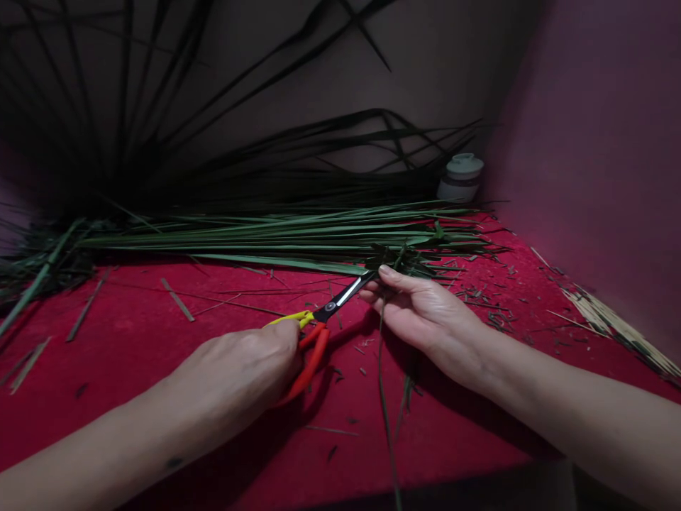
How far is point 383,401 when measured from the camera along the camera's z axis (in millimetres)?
192

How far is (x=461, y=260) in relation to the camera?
12.47 inches

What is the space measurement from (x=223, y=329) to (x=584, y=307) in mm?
426

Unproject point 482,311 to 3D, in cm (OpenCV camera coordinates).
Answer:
(16.9, 8.9, 24.5)

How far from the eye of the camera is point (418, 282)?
0.660ft

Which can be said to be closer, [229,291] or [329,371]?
[329,371]

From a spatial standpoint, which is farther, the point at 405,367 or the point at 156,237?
the point at 156,237

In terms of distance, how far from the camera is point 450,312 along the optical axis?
16.9 cm

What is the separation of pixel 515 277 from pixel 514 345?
179 mm

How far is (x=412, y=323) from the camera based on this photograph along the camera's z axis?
0.611 feet

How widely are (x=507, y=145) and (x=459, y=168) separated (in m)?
0.084

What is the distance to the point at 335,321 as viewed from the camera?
262 millimetres

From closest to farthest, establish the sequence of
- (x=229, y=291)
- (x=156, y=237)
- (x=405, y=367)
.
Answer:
1. (x=405, y=367)
2. (x=229, y=291)
3. (x=156, y=237)

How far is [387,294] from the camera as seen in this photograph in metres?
0.243

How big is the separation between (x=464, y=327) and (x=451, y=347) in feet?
0.074

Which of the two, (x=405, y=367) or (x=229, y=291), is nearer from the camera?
(x=405, y=367)

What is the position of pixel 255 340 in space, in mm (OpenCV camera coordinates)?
(-58, 80, 171)

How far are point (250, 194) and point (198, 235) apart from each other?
0.153 metres

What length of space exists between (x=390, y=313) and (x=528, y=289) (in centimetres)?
20.1

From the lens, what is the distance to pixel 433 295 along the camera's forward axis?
184 millimetres

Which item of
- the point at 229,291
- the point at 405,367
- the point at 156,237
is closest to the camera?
the point at 405,367

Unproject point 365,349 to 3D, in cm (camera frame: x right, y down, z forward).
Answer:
(2.7, 12.8, 23.1)

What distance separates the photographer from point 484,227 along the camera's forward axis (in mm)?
378
